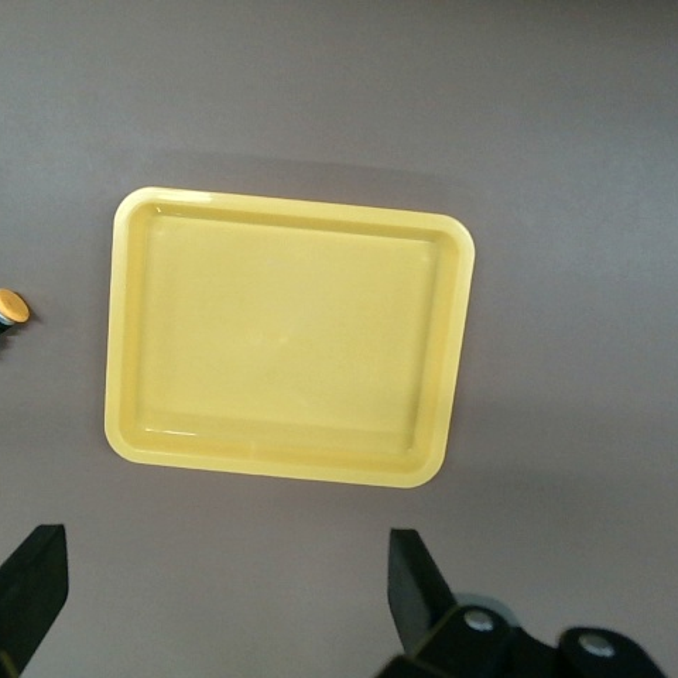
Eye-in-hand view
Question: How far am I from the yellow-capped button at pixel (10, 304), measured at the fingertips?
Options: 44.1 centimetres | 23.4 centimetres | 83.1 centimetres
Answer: 44.1 centimetres

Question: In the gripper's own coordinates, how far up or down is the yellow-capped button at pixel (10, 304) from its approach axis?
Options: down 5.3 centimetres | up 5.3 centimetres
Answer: up 5.3 centimetres

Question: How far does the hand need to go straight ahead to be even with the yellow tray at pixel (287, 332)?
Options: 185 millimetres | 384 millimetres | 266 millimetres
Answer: 384 millimetres

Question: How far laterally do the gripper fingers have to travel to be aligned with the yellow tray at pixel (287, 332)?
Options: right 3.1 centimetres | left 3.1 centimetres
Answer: right 3.1 centimetres

